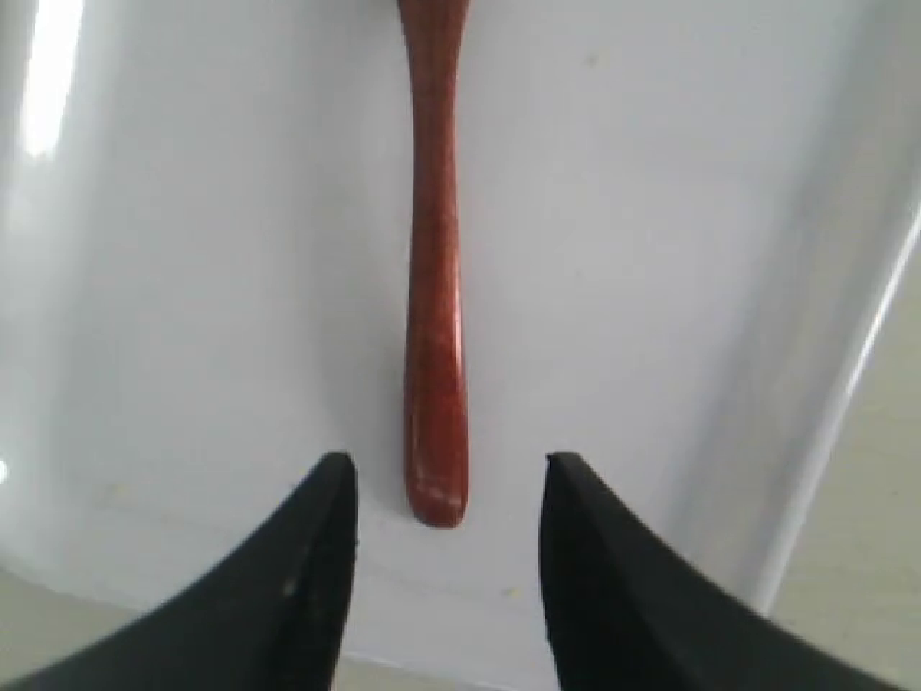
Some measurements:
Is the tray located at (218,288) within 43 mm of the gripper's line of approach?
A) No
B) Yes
A
